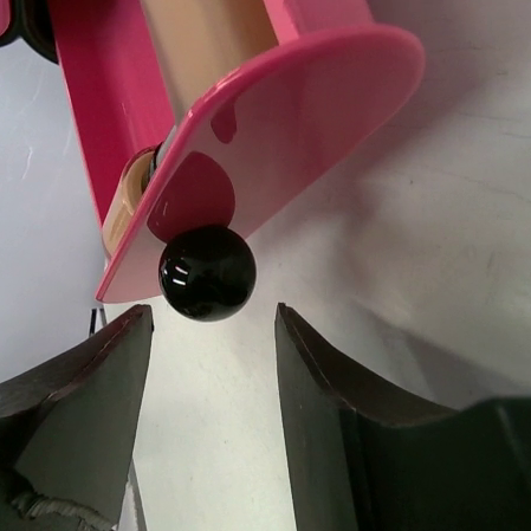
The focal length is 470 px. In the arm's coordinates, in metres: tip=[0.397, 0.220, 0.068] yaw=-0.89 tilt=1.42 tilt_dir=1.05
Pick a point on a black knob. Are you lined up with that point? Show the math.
Black knob: pixel (206, 270)
Spot straight below the gripper: (344, 326)
Offset right in the picture ≈ 0.018 m (as if seen from straight overhead; perspective puts the point's pixel left of the landing spot)
Offset up in the picture ≈ 0.010 m
Picture right, in the arm's axes = (cos(yaw), sin(yaw)) = (cos(-0.89), sin(-0.89)) = (0.629, -0.777)
Picture up, in the arm's axes = (-sin(yaw), cos(yaw)) = (0.777, 0.629)
Move = offset right × picture right + offset up × picture up = 0.018 × (0.629, -0.777) + 0.010 × (0.777, 0.629) = (0.019, -0.008) m
New position = tip + move = (0.397, 0.220) + (0.019, -0.008) = (0.416, 0.212) m
Length of the move = √(0.019² + (-0.008)²) = 0.021 m
Lined up (within 0.02 m)? 0.021 ≥ 0.02, so no
